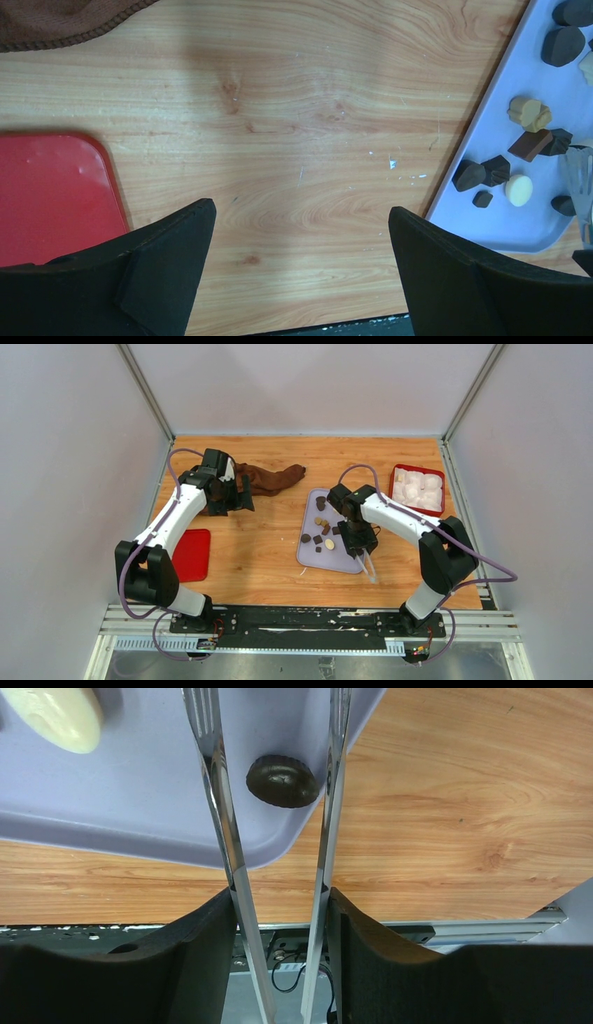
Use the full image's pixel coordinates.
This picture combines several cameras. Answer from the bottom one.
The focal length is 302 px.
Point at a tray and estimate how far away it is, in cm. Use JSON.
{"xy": [140, 807], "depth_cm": 16.6}
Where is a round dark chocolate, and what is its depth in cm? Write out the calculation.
Pixel: (282, 781)
Edge pixels: (247, 774), (318, 788)
Size in pixels = √((318 − 247)² + (788 − 774)²) = 72 px
Physical size ≈ 3.7 cm
Depth = focal length × physical size / size in pixels = 302 × 3.7 / 72 = 15.5 cm
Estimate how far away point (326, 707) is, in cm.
13.8
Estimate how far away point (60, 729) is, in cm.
11.3
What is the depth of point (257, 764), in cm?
14.4
